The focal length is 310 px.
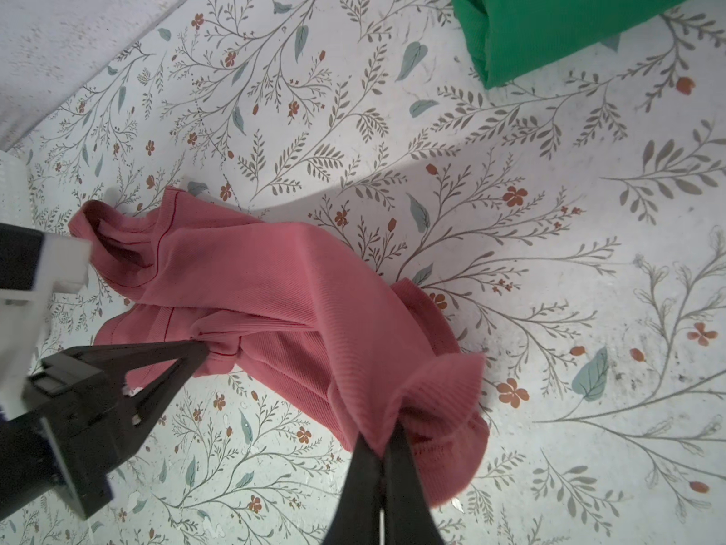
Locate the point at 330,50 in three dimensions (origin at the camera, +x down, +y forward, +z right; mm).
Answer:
(-191, 277, -29)

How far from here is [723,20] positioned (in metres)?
0.159

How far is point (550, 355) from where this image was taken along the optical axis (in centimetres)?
19.6

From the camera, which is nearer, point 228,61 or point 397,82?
point 397,82

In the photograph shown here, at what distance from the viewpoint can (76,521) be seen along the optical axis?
43.6 cm

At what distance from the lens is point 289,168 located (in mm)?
295

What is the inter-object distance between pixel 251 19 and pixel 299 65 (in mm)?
87

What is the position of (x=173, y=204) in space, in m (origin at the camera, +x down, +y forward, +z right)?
(-0.066, 0.327, -0.194)

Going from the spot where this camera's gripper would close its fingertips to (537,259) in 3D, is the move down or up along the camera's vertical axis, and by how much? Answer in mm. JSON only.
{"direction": "up", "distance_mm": 57}

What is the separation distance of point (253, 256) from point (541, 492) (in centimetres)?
26.9

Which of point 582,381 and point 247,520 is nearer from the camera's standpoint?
point 582,381

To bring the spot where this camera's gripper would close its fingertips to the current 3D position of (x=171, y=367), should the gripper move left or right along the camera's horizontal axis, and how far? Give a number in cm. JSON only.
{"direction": "left", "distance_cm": 15.0}

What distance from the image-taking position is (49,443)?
17.2cm

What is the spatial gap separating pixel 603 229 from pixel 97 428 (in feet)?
1.048

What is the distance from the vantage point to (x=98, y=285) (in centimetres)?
42.8

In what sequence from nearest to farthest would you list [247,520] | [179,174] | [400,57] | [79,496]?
[79,496]
[400,57]
[247,520]
[179,174]

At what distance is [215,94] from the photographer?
0.340 metres

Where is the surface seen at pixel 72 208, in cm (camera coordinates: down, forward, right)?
(-8.6, 46.2, -41.2)

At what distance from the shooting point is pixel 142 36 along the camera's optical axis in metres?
0.402

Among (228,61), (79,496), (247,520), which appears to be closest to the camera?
(79,496)

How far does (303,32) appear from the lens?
11.45 inches

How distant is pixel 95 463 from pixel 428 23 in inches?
13.95

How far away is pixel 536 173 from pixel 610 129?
4.8 cm

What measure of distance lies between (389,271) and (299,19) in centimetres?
24.6

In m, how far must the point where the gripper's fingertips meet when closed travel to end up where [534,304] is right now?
0.156

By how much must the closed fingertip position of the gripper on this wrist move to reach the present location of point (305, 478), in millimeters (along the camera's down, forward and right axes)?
(122, 183, -55)

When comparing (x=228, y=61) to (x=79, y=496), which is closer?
(x=79, y=496)
